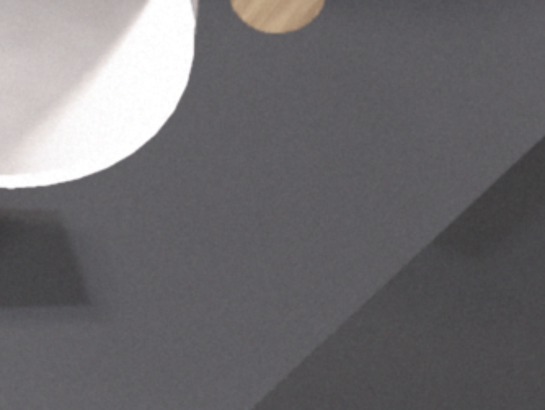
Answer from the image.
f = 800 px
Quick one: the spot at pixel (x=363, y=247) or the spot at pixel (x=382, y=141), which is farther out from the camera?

the spot at pixel (x=363, y=247)

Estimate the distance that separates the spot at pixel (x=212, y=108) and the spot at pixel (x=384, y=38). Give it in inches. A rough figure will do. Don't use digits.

two inches

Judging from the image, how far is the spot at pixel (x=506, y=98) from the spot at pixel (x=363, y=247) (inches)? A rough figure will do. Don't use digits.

three inches

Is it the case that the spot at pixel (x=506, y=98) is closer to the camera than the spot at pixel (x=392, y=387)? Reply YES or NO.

YES

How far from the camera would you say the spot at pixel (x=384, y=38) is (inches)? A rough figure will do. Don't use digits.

nine inches

